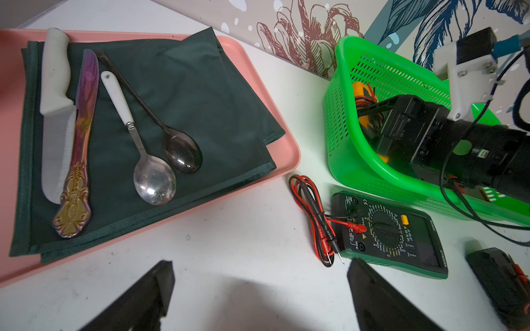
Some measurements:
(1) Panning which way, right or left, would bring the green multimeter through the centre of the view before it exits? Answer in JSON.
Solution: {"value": "right"}
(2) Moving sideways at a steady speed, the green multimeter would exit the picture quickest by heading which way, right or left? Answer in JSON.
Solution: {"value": "right"}
